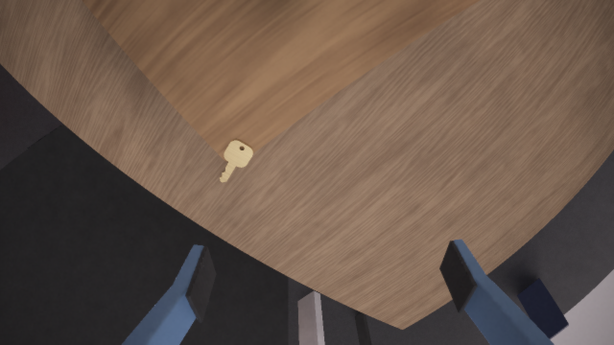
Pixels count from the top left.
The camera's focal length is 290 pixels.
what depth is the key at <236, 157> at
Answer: 9 inches
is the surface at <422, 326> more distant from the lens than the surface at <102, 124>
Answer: Yes
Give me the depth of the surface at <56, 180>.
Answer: 16 inches
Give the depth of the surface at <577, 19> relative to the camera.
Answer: 6 inches
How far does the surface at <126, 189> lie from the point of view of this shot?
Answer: 22 inches
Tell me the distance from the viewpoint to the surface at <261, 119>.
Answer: 8 inches
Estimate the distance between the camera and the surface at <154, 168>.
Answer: 9 inches
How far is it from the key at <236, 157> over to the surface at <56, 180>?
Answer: 19 inches
